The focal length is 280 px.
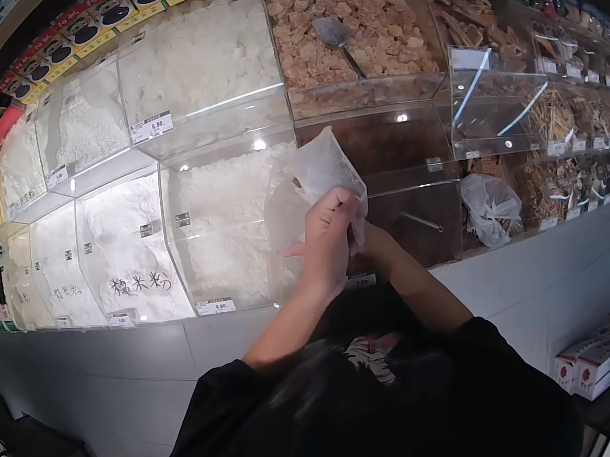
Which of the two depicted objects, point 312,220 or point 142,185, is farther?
point 142,185

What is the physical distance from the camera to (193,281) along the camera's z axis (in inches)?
26.31

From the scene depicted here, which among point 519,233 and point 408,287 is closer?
point 408,287

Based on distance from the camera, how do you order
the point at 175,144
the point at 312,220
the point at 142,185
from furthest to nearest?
the point at 142,185, the point at 175,144, the point at 312,220

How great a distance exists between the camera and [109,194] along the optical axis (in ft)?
2.074

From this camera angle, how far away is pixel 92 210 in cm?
64.4

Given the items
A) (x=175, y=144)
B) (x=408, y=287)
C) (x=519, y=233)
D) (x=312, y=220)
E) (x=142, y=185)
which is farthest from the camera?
(x=519, y=233)

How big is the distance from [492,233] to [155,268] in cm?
83.8

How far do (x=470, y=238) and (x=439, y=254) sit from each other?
0.168 metres

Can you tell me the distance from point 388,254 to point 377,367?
162 millimetres

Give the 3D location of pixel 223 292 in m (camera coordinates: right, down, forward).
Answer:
(-0.206, 0.162, 0.669)

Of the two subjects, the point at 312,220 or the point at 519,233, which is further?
the point at 519,233

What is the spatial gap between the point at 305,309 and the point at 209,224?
454 mm

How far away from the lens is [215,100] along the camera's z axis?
1.694 feet

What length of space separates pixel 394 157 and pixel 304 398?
1.754 ft

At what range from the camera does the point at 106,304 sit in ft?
2.053

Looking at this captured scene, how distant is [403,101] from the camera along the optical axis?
0.581 m

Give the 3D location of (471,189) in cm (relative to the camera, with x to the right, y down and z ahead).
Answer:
(39.6, -9.4, 56.9)

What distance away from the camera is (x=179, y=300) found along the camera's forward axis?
2.007 feet

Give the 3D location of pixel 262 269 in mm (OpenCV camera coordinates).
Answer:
(-106, 103, 682)

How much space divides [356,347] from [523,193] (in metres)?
0.809

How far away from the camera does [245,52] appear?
479mm

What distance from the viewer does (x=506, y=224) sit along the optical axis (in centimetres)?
64.6
